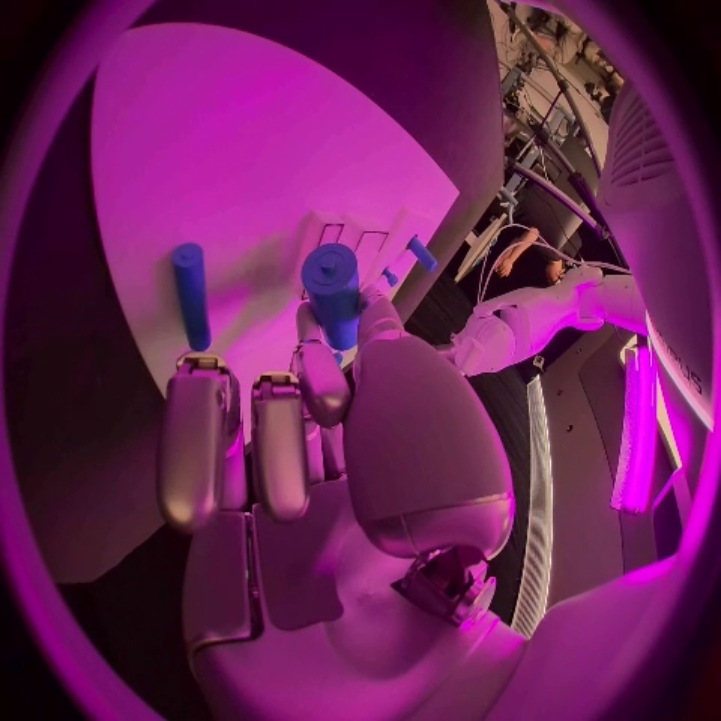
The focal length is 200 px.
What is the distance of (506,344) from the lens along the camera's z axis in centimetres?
28.4

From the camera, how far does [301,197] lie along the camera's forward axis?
0.333 ft

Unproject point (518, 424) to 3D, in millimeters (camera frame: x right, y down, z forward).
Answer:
(1814, 573, 1761)

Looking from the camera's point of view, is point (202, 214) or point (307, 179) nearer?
point (202, 214)

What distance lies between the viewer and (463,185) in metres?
0.257

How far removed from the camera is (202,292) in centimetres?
7.7

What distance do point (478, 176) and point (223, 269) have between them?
41.6 cm

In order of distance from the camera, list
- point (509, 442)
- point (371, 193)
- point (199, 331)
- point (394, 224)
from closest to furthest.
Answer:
point (199, 331) < point (371, 193) < point (394, 224) < point (509, 442)

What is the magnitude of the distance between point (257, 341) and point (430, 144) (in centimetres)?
21.5

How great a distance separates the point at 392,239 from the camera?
0.681 ft

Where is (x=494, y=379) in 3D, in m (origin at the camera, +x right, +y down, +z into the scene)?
(1.523, 0.171, 1.890)

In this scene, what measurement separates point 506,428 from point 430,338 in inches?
43.32

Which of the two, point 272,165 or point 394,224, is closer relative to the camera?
point 272,165

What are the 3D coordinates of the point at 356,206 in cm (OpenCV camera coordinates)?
(0.1, -9.6, 14.0)

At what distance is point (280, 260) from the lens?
0.124 meters

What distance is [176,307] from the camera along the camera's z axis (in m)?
0.081

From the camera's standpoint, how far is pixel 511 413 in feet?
5.805

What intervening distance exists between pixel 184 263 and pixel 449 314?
2.285 metres

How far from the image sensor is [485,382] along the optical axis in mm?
1791

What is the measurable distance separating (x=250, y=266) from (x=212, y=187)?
4.8 cm

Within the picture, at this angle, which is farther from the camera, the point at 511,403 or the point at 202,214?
the point at 511,403

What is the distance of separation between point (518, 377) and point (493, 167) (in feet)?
9.266

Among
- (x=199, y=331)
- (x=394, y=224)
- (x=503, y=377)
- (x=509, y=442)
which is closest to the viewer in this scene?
(x=199, y=331)
